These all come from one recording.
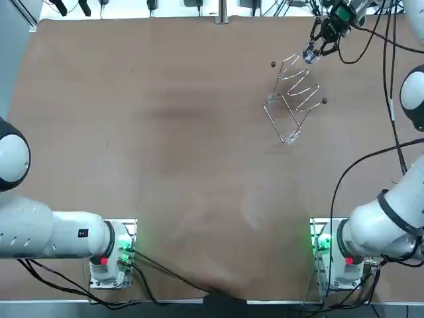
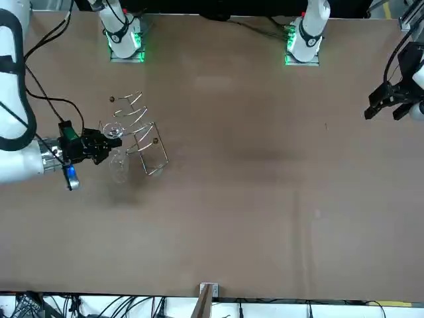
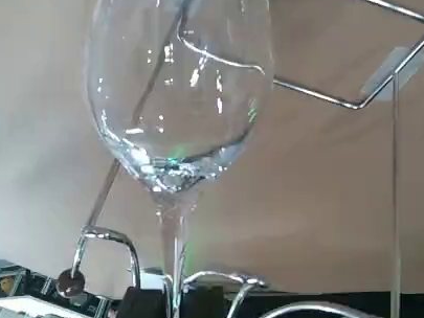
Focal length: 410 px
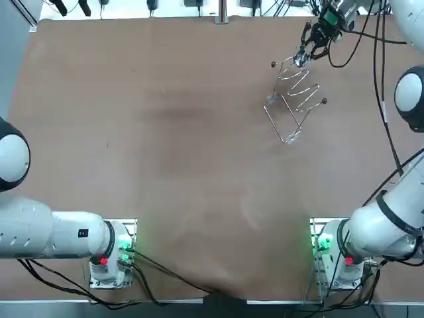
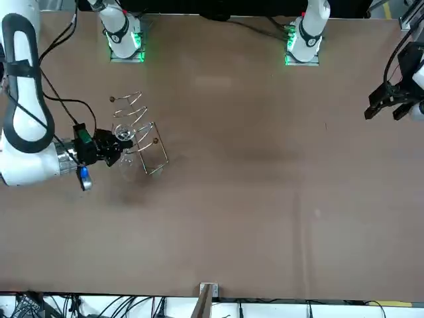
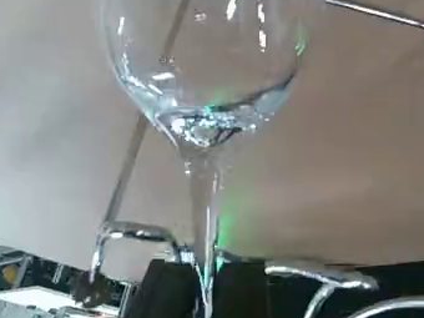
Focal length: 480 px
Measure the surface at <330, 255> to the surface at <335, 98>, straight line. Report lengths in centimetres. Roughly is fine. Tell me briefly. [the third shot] approx 44 cm
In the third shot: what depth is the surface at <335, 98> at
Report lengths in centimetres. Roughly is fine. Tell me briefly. 42 cm from the camera.
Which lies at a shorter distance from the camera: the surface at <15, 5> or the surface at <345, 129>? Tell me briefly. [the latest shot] It's the surface at <15, 5>.
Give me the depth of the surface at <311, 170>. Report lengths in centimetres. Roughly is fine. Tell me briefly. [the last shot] About 65 cm.
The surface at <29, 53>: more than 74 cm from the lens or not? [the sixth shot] no
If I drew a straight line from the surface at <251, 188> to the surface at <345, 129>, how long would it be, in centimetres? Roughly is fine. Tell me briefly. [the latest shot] About 25 cm.
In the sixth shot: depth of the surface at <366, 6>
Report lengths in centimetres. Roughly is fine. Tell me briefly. It's 37 cm away.
